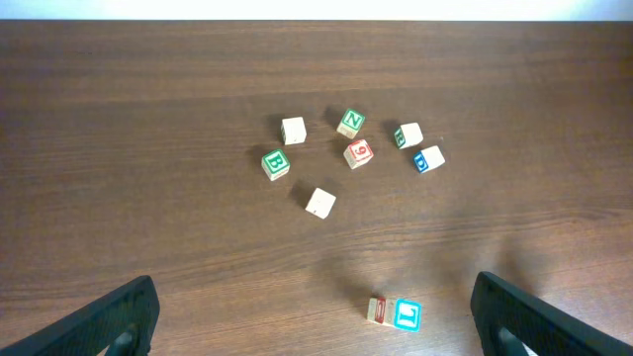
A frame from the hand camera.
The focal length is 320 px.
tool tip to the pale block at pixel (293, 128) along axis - 38.6 centimeters.
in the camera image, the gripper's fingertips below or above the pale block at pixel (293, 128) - Below.
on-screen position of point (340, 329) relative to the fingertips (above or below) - Below.
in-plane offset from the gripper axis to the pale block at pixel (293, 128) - Left: 3.5 centimeters, down: 6.9 centimeters.
